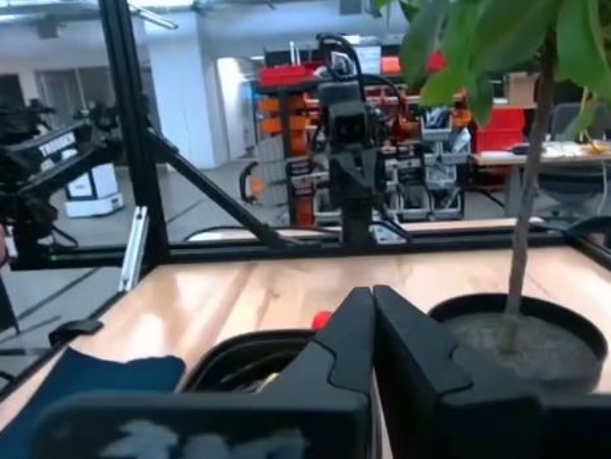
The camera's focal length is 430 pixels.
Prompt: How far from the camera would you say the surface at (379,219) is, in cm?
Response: 75.9 cm.

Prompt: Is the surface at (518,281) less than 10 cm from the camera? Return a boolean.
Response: False

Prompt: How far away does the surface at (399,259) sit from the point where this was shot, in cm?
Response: 69.1 cm.

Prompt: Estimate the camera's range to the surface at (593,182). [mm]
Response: 2513 mm.

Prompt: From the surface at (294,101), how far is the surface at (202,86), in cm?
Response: 248.1 cm.

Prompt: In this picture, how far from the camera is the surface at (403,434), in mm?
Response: 75 mm.

